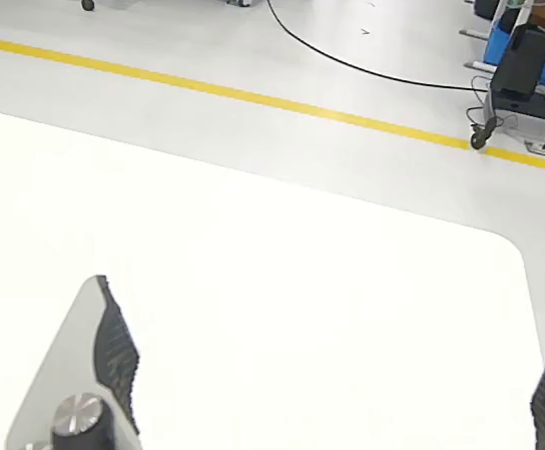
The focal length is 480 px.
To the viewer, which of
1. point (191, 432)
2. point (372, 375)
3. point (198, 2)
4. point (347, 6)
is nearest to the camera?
point (191, 432)

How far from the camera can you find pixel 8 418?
0.293 m

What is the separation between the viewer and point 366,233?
0.450 metres

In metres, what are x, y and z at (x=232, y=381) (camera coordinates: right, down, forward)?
(-0.022, 0.106, 0.324)

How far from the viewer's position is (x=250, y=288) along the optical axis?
0.387 metres

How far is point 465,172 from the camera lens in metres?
1.972

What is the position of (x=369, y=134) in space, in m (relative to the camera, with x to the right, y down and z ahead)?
(0.461, -0.397, 2.131)

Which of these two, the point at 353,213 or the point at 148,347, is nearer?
the point at 148,347

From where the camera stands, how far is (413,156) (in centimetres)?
203.8

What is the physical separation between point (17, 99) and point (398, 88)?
70.22 inches

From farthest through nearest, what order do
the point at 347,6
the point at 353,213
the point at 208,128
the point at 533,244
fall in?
the point at 347,6, the point at 208,128, the point at 533,244, the point at 353,213

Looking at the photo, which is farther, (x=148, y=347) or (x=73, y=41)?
(x=73, y=41)

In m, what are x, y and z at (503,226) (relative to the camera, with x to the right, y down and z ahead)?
(0.884, 0.005, 1.711)

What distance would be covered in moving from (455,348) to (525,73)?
2.212m

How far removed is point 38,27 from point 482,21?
3059 millimetres

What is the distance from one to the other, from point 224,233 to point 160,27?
2620 mm

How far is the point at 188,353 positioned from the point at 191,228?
12.8 cm

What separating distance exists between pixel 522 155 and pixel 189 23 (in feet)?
6.376

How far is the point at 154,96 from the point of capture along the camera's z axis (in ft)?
7.169

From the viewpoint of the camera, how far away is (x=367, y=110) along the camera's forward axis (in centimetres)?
230.4

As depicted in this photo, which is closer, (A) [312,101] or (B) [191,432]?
(B) [191,432]

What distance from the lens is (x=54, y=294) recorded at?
1.198 ft

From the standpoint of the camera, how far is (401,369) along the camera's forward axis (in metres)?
0.341
